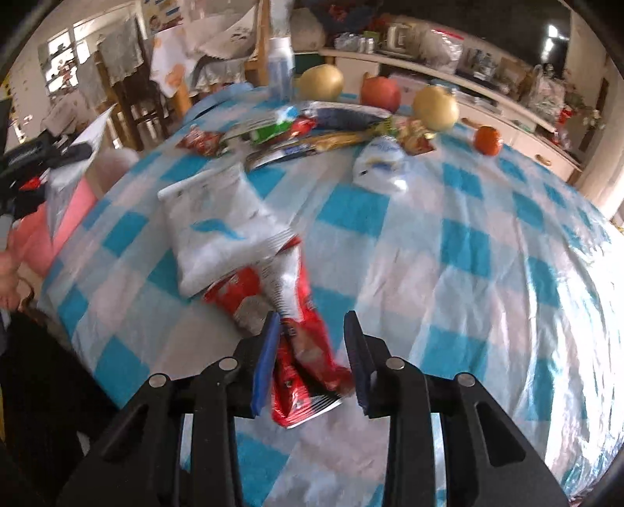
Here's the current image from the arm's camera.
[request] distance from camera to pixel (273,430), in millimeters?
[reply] 114
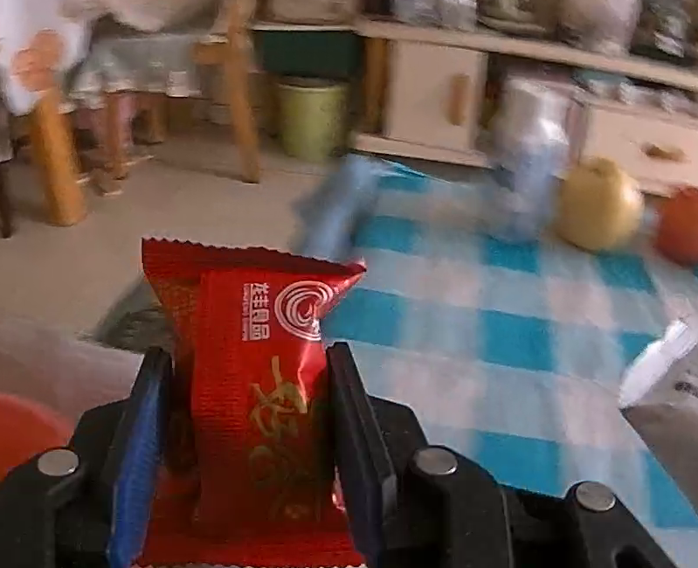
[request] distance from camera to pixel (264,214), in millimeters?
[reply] 1373
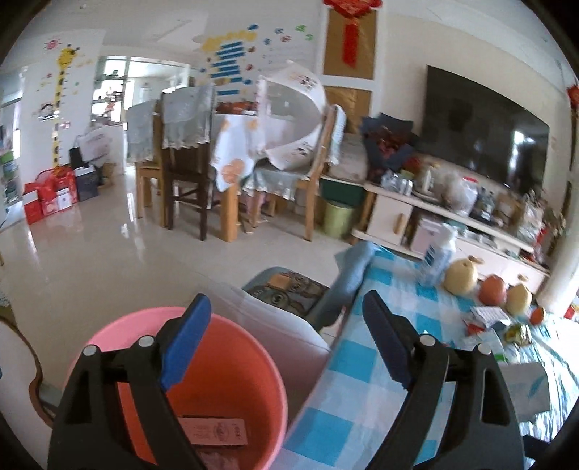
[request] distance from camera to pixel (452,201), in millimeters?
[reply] 1117
